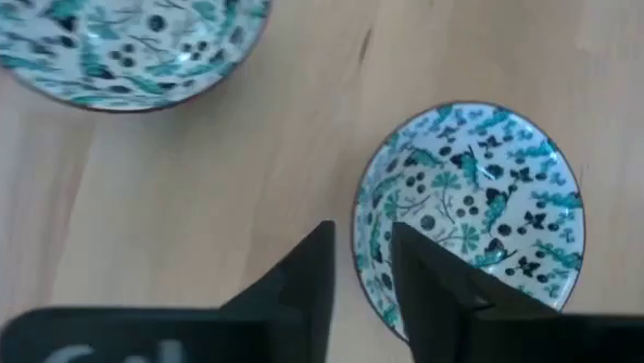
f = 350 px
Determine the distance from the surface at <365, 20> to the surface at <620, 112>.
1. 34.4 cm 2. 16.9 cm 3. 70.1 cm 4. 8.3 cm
2

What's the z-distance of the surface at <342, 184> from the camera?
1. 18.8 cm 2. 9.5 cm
1

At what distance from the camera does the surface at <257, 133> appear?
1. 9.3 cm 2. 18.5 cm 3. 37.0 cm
2

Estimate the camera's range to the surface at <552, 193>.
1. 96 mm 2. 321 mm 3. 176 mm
3

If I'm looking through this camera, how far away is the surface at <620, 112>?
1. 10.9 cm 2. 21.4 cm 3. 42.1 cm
2

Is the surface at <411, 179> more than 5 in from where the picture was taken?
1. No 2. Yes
2

